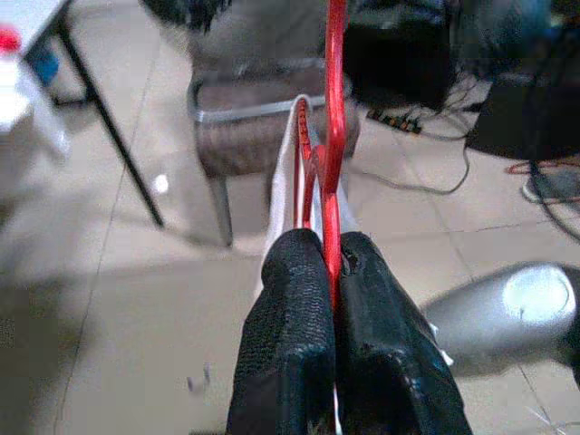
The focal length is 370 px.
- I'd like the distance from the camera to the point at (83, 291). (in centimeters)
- It's roughly 104.8 cm from the lens.
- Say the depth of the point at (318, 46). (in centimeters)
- Its depth is about 94.5 cm.
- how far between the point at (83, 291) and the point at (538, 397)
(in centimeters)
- I get 123.5 cm.
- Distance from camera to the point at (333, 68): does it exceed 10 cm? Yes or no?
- no
